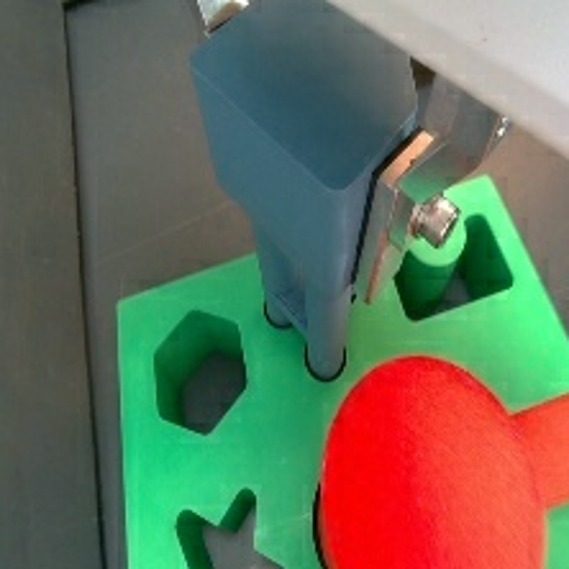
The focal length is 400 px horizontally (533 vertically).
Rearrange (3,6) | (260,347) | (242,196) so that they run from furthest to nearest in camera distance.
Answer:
(3,6), (260,347), (242,196)

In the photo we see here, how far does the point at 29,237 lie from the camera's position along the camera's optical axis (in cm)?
27.3

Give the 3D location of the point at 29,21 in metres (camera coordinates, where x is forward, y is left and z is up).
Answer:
(0.361, 0.236, 0.183)

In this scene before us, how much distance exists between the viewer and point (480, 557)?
0.282 feet

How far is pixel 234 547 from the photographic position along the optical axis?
225mm

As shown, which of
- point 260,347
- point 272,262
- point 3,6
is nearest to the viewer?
point 272,262

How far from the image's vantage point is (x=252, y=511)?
0.742 ft

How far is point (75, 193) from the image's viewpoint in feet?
1.045

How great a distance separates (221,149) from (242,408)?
0.106 metres

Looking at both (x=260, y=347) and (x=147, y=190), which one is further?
(x=147, y=190)

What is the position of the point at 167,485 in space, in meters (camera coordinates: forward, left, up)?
(0.194, 0.057, -0.074)

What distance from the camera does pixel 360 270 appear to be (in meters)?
0.137

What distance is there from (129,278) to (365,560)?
251 mm

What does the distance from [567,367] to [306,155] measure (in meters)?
0.172

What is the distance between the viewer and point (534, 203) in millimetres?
293

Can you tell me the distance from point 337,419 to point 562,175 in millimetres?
289

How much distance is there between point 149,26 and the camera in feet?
1.297

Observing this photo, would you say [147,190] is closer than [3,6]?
Yes

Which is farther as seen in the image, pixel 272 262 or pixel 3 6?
pixel 3 6

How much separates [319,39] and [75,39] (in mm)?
374

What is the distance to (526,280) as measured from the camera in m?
0.218

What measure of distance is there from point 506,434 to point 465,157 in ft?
0.165

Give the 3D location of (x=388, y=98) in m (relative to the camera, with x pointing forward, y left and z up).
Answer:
(0.117, -0.030, 0.041)
